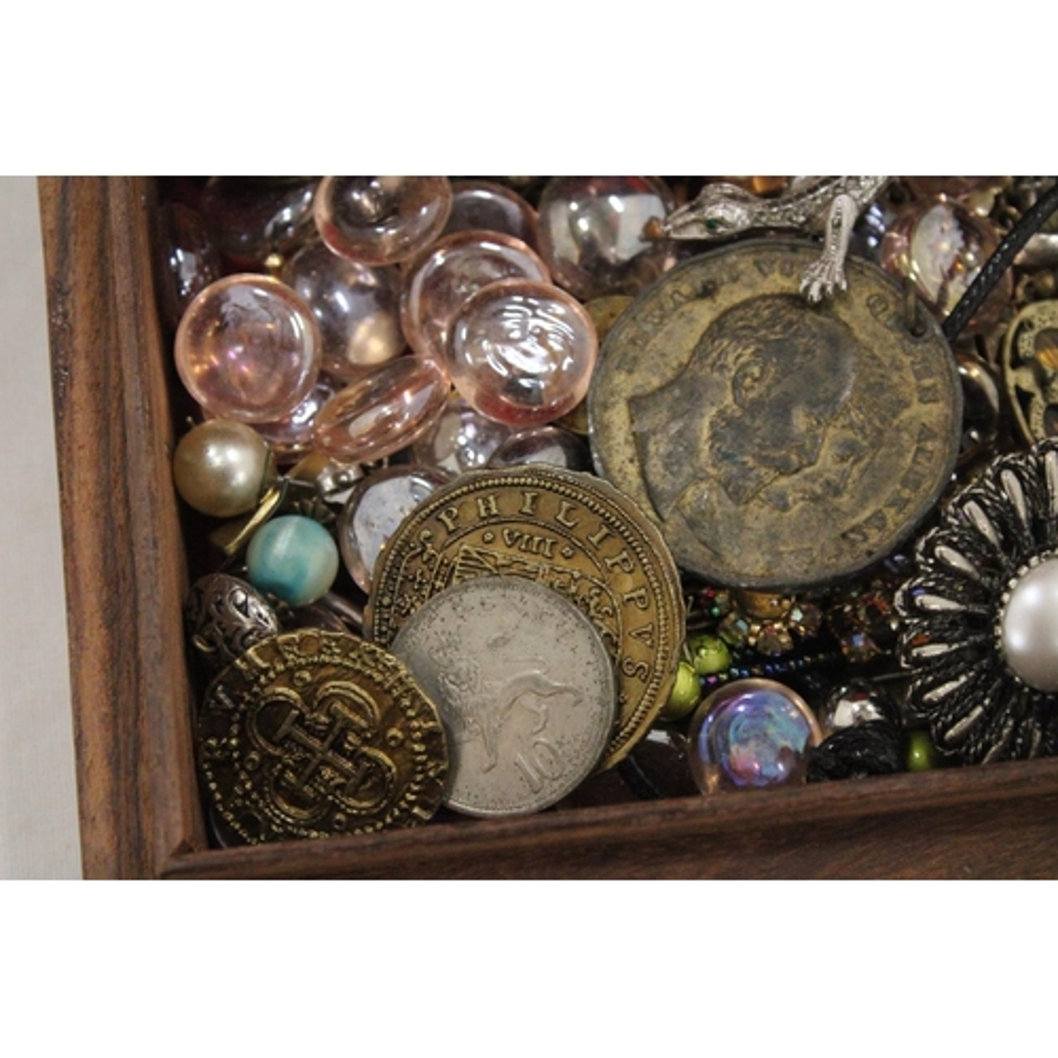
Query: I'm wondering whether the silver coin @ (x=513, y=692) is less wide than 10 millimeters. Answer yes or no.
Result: no
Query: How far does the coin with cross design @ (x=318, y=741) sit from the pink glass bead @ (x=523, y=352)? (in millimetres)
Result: 57
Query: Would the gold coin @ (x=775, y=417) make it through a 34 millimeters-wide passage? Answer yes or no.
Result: no
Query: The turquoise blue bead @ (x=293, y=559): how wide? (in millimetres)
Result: 11
